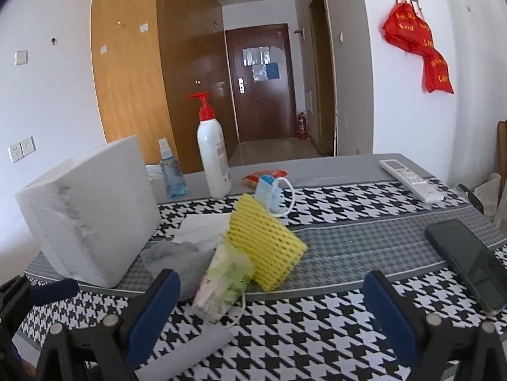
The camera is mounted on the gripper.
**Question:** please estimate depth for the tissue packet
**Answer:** Approximately 202 millimetres.

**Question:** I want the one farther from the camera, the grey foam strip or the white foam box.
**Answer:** The white foam box is farther.

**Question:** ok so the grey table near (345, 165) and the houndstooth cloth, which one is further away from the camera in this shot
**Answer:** The grey table is further away.

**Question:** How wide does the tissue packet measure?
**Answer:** 43 millimetres or so.

